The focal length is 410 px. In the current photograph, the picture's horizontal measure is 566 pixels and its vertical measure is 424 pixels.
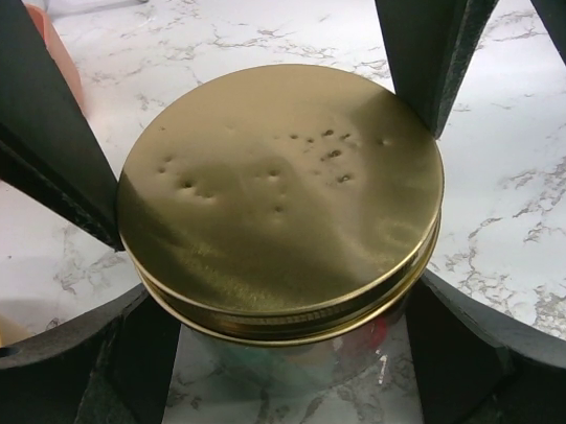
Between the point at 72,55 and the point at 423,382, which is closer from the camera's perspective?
the point at 423,382

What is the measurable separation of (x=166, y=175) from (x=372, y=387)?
0.092m

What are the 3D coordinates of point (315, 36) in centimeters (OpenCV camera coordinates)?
(2.1, -11.3, 26.5)

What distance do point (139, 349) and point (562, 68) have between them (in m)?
0.247

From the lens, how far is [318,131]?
4.25 inches

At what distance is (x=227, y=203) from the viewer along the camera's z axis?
0.097 metres

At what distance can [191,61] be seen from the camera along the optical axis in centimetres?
26.4

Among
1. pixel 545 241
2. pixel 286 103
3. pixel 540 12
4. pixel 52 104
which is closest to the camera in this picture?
pixel 52 104

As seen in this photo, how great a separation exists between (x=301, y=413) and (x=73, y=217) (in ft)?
0.292

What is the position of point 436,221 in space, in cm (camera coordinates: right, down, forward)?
(3.6, 0.2, 9.4)

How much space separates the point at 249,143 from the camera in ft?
0.354

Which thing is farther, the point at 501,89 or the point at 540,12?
the point at 540,12

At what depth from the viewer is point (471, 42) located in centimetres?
8.6

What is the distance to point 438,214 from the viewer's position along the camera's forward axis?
99 mm

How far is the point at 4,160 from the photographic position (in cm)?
7.4

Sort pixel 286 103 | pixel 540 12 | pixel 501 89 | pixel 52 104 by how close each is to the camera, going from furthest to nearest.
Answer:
1. pixel 540 12
2. pixel 501 89
3. pixel 286 103
4. pixel 52 104

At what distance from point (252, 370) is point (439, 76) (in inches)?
3.67

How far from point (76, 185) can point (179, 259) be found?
0.027 metres

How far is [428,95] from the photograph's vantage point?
10.0 cm

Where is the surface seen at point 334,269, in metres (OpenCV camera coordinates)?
(0.011, 0.012, 0.085)

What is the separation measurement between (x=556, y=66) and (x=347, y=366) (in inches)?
8.12

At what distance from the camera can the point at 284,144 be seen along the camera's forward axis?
0.349 ft
